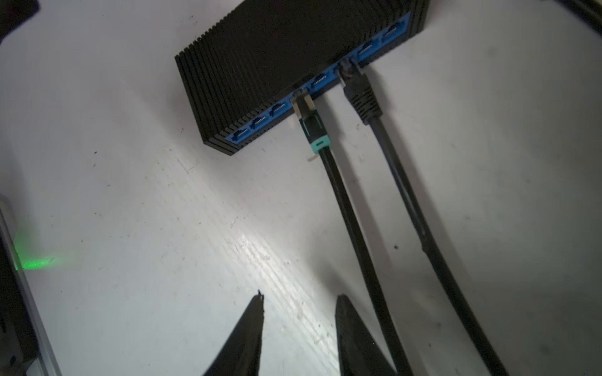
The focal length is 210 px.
### Let me know the depth of point (487, 62).
110 millimetres

### If you measured from the camera, would point (50, 250) or point (416, 170) be closer?
Point (416, 170)

### Find the depth of point (478, 108).
110 millimetres

### Tell me how far into the scene point (93, 279) sits, measured from the camera.
186 millimetres

### Tell me if point (264, 215) is nearer to the camera than 80 millimetres.
No

### depth from camera for point (254, 70)
123 millimetres

